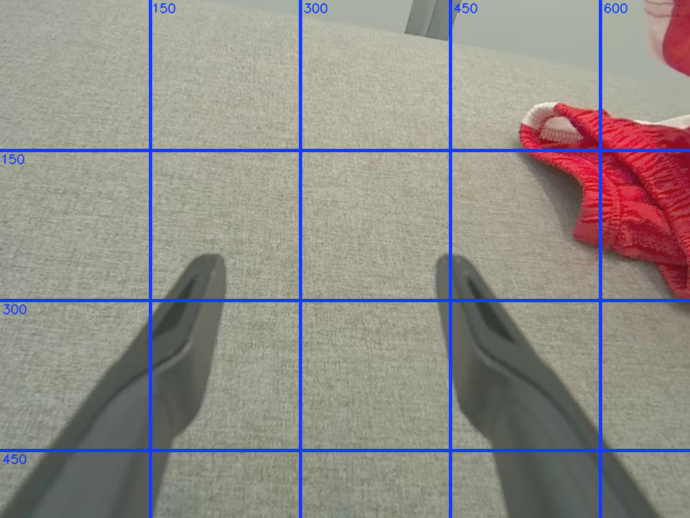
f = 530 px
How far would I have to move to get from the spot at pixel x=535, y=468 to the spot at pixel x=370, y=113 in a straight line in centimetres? Around 25.8 cm.
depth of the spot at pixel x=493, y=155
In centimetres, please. Around 29.4 cm.
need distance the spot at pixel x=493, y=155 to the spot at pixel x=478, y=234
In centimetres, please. Around 7.1 cm.
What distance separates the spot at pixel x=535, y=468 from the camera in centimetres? Around 6.7 cm.
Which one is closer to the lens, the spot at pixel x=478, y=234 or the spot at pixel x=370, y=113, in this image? The spot at pixel x=478, y=234.
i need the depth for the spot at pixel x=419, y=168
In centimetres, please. Around 27.0 cm.
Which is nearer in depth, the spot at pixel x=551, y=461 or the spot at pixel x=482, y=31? The spot at pixel x=551, y=461.
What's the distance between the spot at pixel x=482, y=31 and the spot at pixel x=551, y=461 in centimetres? Around 79.8 cm.
